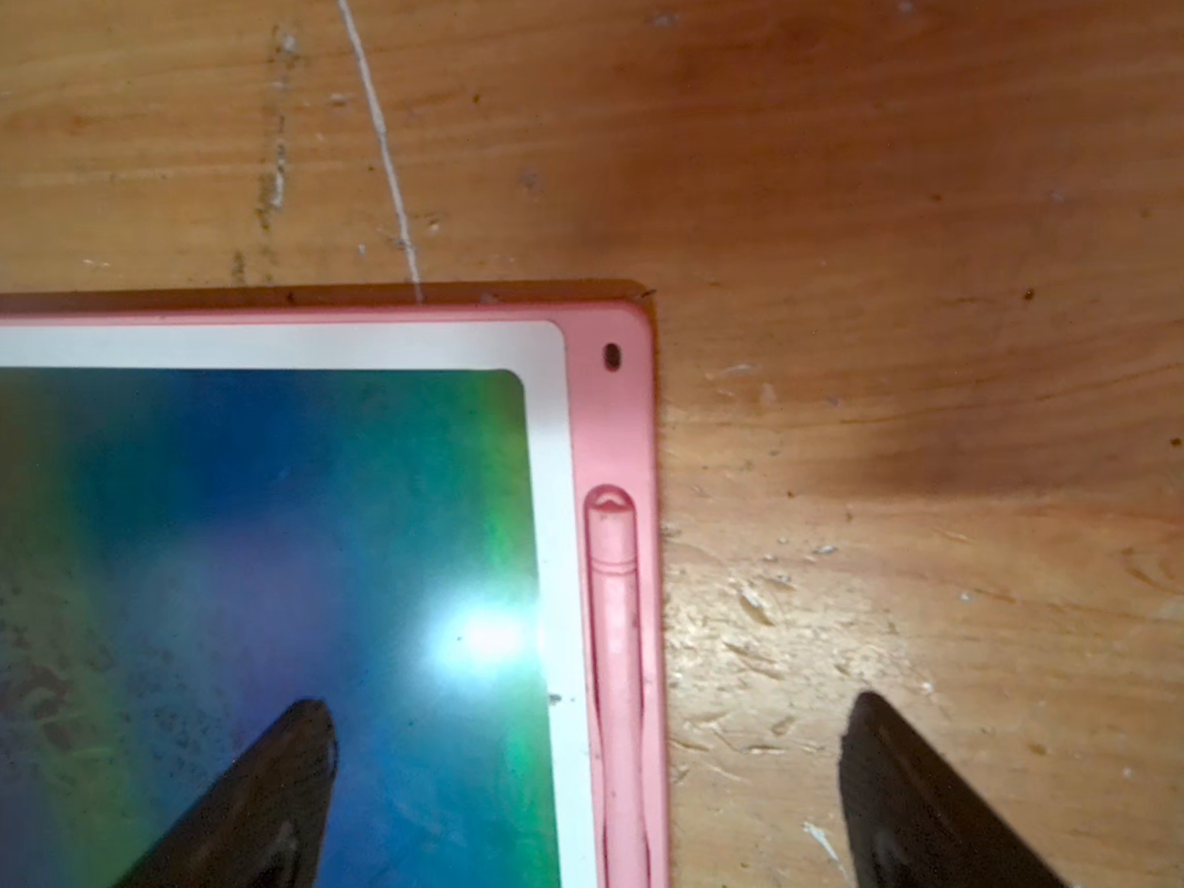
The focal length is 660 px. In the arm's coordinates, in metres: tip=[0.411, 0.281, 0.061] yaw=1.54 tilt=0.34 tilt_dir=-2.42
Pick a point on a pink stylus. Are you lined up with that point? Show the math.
Pink stylus: pixel (606, 507)
Going straight down, the gripper lands at: (643, 585)
Error right in the picture ~ -0.007 m
Error up in the picture ~ 0.015 m
Picture right, in the arm's axes = (cos(yaw), sin(yaw)) = (cos(1.54), sin(1.54)) = (0.031, 1.000)
Picture up, in the arm's axes = (-sin(yaw), cos(yaw)) = (-1.000, 0.031)
Move = error right * picture right + error up * picture up = -0.007 * (0.031, 1.000) + 0.015 * (-1.000, 0.031) = (-0.015, -0.007) m
New position = tip + move = (0.411, 0.281) + (-0.015, -0.007) = (0.396, 0.274) m
Distance to move = sqrt((-0.015)**2 + (-0.007)**2) = 0.017 m
Lined up (within 0.02 m)? 0.017 < 0.02, so yes
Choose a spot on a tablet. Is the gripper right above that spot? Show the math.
Tablet: pixel (55, 540)
Going straight down, the gripper lands at: (643, 585)
Error right in the picture ~ -0.150 m
Error up in the picture ~ -0.009 m (measured in the arm's xy plane; from this camera angle, the point appears above the landing spot)
Picture right, in the arm's axes = (cos(yaw), sin(yaw)) = (cos(1.54), sin(1.54)) = (0.031, 1.000)
Picture up, in the arm's axes = (-sin(yaw), cos(yaw)) = (-1.000, 0.031)
Move = error right * picture right + error up * picture up = -0.150 * (0.031, 1.000) + (-0.009) * (-1.000, 0.031) = (0.004, -0.150) m
New position = tip + move = (0.411, 0.281) + (0.004, -0.150) = (0.415, 0.131) m
Distance to move = sqrt(0.004**2 + (-0.150)**2) = 0.150 m
Lined up (within 0.02 m)? 0.150 >= 0.02, so no
